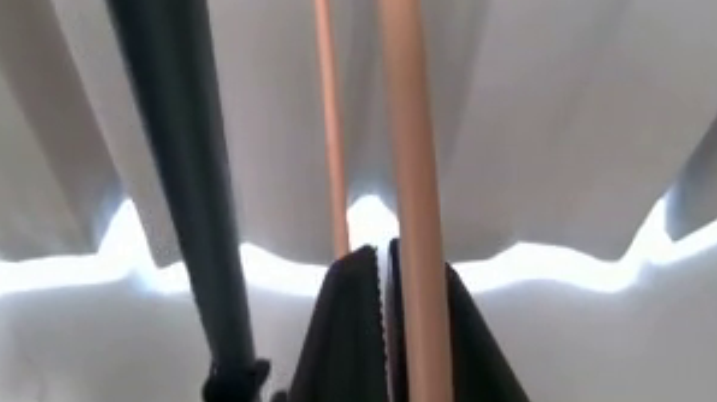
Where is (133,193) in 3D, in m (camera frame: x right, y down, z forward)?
(-0.290, -0.009, 1.001)

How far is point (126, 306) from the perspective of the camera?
1.127 meters

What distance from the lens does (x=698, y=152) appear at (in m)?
1.157

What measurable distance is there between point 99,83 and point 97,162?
210 mm

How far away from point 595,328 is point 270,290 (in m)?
0.505

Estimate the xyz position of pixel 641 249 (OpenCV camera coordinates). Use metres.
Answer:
(0.455, 0.080, 1.277)

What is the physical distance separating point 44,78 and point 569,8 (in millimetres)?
567

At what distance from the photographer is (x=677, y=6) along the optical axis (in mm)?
851

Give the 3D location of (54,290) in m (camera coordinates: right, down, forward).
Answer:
(-0.450, 0.131, 1.125)

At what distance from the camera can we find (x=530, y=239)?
1224 mm

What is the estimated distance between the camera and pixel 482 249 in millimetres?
1216

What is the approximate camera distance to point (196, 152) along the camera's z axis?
27.0cm

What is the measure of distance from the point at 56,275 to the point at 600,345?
83.1 cm

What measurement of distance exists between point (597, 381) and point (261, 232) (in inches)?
21.79

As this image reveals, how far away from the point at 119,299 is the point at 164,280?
0.240ft

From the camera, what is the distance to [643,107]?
0.992 metres

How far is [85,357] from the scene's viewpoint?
1089 millimetres

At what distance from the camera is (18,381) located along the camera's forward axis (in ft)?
3.492
